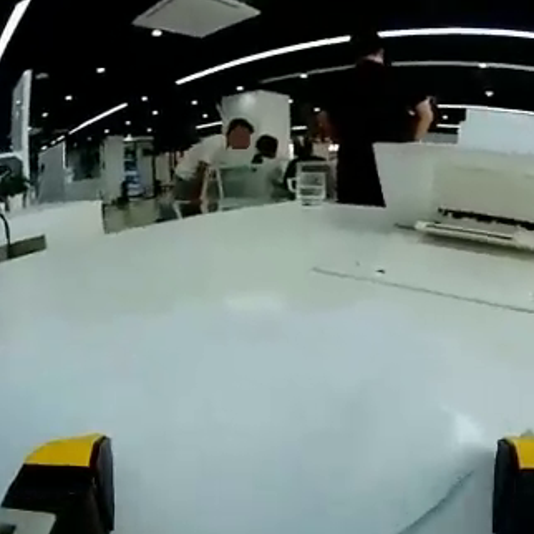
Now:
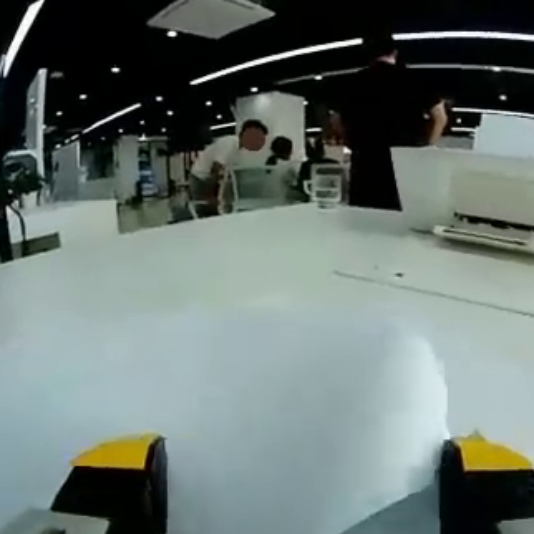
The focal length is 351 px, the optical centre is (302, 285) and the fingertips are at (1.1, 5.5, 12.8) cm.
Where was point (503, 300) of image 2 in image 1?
[487, 295]
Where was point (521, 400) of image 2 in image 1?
[506, 400]
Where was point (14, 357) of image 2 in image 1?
out of view
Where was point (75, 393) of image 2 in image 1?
[51, 401]
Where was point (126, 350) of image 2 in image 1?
[103, 355]
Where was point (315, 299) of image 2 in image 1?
[295, 298]
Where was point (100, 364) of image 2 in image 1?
[76, 370]
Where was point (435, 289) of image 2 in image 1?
[419, 285]
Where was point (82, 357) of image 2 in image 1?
[59, 363]
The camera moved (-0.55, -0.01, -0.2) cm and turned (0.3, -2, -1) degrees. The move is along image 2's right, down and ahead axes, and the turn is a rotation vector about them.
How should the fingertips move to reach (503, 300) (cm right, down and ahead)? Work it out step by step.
Same point in image 1: (487, 295)
Lens distortion: too large to triangulate
Estimated depth ≈ 27.1 cm
Right of the camera ≈ 17.6 cm
Down from the camera ≈ 1.3 cm
From the fingertips = (right, down, depth) - fingertips = (17.6, 1.3, 27.1) - (1.1, 5.5, 12.8) = (16.5, -4.2, 14.3) cm
Would the fingertips close on that exact spot? no
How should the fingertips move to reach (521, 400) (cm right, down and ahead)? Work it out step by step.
Same point in image 1: (506, 400)
Lens distortion: too large to triangulate
Estimated depth ≈ 14.2 cm
Right of the camera ≈ 10.8 cm
Down from the camera ≈ 5.7 cm
From the fingertips = (right, down, depth) - fingertips = (10.8, 5.7, 14.2) - (1.1, 5.5, 12.8) = (9.7, 0.2, 1.4) cm
Would the fingertips close on that exact spot? no
